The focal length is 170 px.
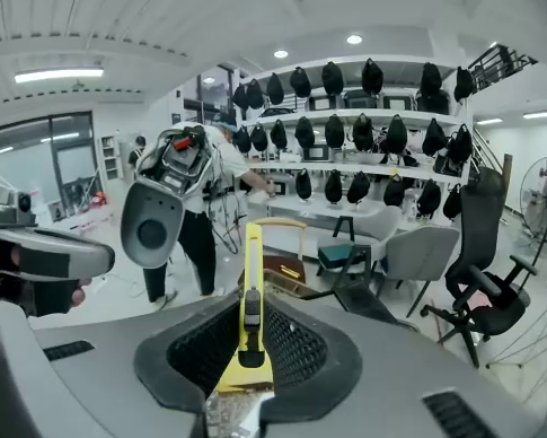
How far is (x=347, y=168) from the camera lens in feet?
4.106

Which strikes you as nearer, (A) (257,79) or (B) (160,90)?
(A) (257,79)

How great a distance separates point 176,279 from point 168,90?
3608 millimetres

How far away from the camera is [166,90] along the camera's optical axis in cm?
254.9

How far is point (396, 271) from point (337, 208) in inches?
28.05

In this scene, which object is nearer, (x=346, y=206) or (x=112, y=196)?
(x=346, y=206)

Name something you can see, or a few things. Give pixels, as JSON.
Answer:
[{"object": "yellow utility knife", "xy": [250, 314]}]

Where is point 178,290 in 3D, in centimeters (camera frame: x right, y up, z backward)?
(-86.5, -68.4, -137.5)

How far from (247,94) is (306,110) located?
0.540 m

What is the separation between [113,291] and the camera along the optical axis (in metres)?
1.147

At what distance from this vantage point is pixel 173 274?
1.559 meters

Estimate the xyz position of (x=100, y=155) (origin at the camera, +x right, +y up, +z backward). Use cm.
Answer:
(-339.5, 126.8, -223.8)

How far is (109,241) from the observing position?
192.2 centimetres

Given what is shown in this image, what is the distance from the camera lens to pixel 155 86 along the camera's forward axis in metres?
2.476

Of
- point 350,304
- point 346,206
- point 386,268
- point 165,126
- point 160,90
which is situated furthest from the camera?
point 165,126

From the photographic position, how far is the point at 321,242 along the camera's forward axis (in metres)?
1.345

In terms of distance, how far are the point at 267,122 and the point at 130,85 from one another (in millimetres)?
3436

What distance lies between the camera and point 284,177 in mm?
1727
